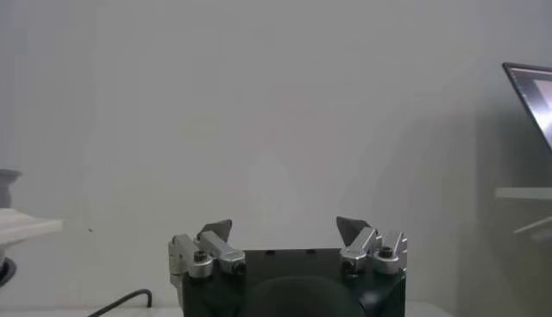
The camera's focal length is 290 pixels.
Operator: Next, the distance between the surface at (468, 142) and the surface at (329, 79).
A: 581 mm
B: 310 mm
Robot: B: 310 mm
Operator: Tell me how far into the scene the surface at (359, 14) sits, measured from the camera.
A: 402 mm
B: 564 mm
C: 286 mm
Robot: B: 564 mm
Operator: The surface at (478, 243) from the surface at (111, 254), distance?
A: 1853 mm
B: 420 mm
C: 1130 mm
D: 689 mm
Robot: D: 689 mm
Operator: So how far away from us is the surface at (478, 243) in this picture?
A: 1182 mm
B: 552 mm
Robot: B: 552 mm
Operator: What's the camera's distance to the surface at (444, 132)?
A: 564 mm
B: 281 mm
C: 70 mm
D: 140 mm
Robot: A: 564 mm
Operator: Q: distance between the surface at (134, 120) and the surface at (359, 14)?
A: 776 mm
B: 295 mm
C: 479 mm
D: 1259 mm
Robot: C: 479 mm
